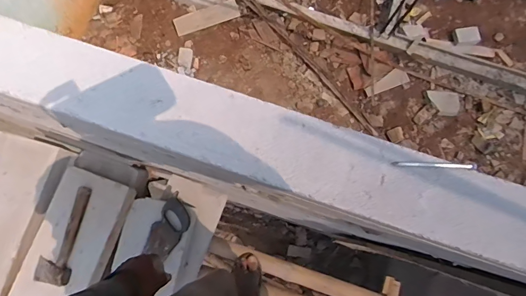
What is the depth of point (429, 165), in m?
0.34
